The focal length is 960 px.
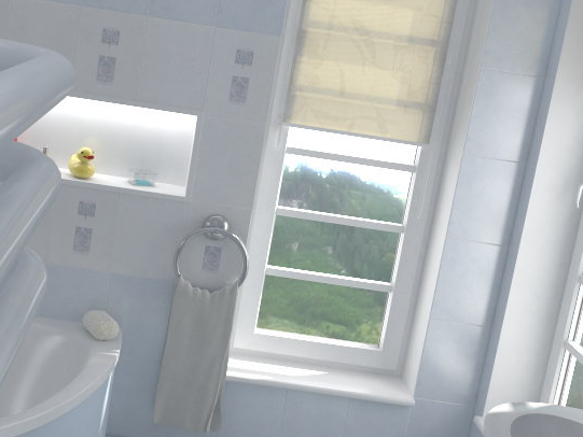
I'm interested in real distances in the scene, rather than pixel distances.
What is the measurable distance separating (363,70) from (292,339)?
1.15 m

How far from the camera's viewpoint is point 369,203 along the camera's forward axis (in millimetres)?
3948

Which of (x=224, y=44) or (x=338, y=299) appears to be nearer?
(x=224, y=44)

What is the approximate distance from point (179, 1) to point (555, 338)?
6.27 ft

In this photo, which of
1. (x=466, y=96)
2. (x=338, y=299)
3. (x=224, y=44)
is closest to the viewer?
(x=224, y=44)

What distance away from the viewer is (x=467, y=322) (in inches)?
153

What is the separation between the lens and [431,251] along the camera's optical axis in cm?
395

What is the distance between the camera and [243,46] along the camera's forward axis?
140 inches

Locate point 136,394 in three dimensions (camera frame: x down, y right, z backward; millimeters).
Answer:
(700, -618, -3811)

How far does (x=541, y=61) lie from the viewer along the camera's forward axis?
3.68 m

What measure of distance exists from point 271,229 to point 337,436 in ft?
2.86

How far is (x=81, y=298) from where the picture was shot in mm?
3698

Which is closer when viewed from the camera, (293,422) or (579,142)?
(579,142)

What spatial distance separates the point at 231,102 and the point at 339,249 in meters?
0.80

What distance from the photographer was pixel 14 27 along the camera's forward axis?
344 cm

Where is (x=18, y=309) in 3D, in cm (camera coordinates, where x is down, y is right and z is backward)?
(3, -9, -31)

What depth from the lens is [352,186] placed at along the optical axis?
12.9ft

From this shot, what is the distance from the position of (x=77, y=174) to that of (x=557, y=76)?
183 centimetres

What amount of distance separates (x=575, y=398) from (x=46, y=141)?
7.24ft

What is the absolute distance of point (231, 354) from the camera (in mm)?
4014

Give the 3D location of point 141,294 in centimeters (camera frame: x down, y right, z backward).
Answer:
(30, -58, -372)

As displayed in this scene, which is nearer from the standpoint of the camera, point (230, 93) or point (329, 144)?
point (230, 93)

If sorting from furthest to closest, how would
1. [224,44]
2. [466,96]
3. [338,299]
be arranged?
[338,299], [466,96], [224,44]
